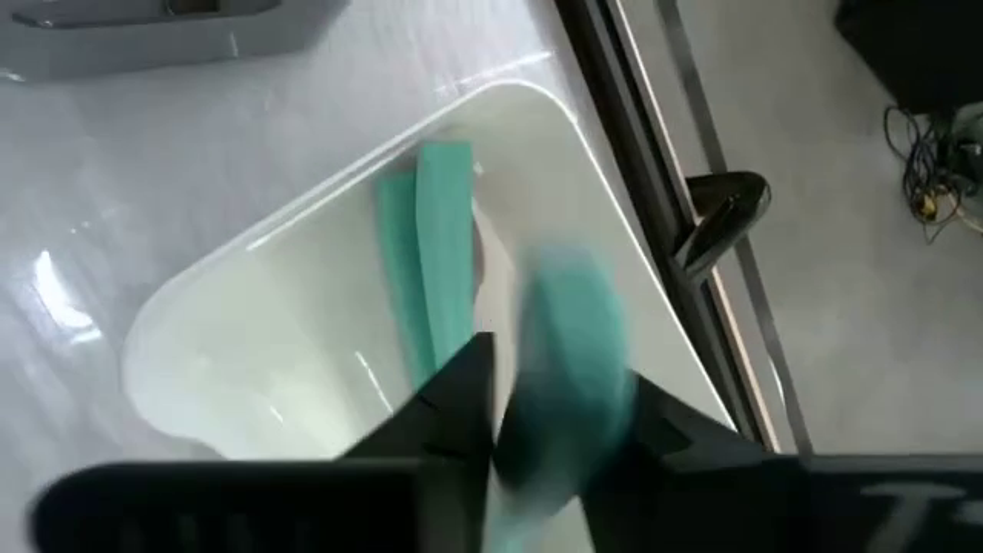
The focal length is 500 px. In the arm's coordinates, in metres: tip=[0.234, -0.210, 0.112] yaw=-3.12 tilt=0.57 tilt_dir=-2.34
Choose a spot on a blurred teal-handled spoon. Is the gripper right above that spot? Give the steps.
Blurred teal-handled spoon: at (572, 377)
Spot straight below the gripper: (408, 328)
Error right in the image ≈ -0.017 m (measured in the arm's xy plane; from this camera angle, the point appears right of the landing spot)
Error up in the image ≈ 0.003 m
Image right, in the arm's axes = (cos(yaw), sin(yaw)) = (cos(-3.12), sin(-3.12)) = (-1.000, -0.022)
Image up, in the arm's axes = (-sin(yaw), cos(yaw)) = (0.022, -1.000)
Move = error right · image right + error up · image up = -0.017 · (-1.000, -0.022) + 0.003 · (0.022, -1.000) = (0.017, -0.003) m
New position = tip + move = (0.234, -0.210) + (0.017, -0.003) = (0.251, -0.213) m
Length of the move = √(0.017² + (-0.003)²) = 0.017 m
Lined up (within 0.02 m)? 0.017 < 0.02, so yes
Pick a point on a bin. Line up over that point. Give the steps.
Bin: at (277, 329)
Spot straight below the gripper: (408, 328)
Error right in the image ≈ -0.049 m
Error up in the image ≈ 0.000 m
Image right, in the arm's axes = (cos(yaw), sin(yaw)) = (cos(-3.12), sin(-3.12)) = (-1.000, -0.022)
Image up, in the arm's axes = (-sin(yaw), cos(yaw)) = (0.022, -1.000)
Move = error right · image right + error up · image up = -0.049 · (-1.000, -0.022) + 0.000 · (0.022, -1.000) = (0.049, 0.001) m
New position = tip + move = (0.234, -0.210) + (0.049, 0.001) = (0.283, -0.209) m
Length of the move = √(0.049² + 0.001²) = 0.049 m
Lined up to begin with (within 0.02 m)? 0.049 ≥ 0.02, so no
